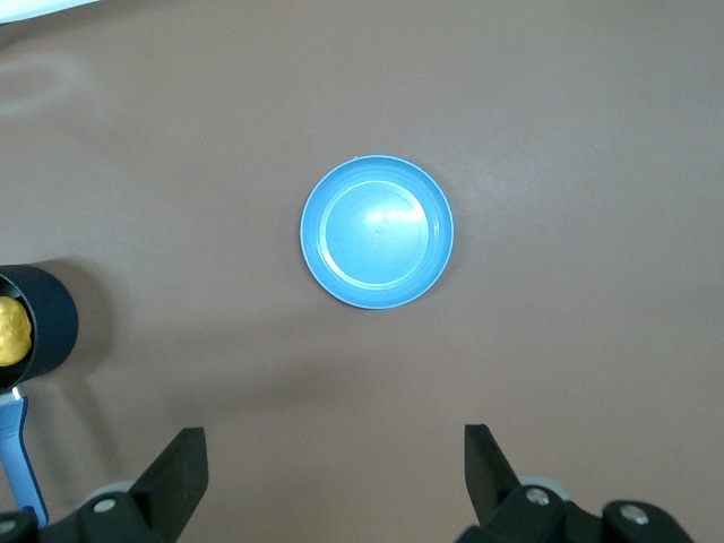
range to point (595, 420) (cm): 59.1
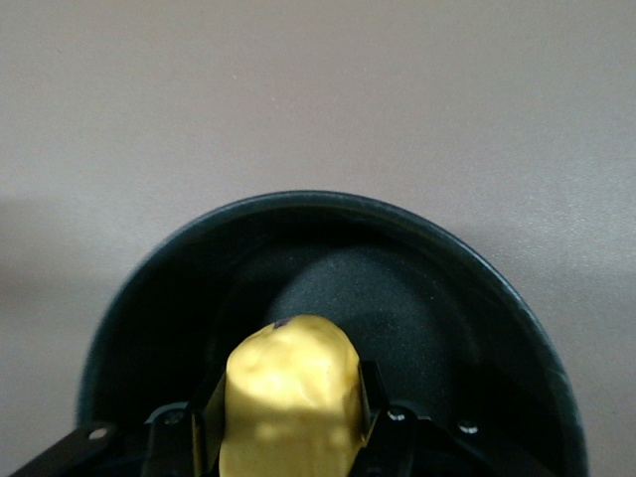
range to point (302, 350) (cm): 13.7
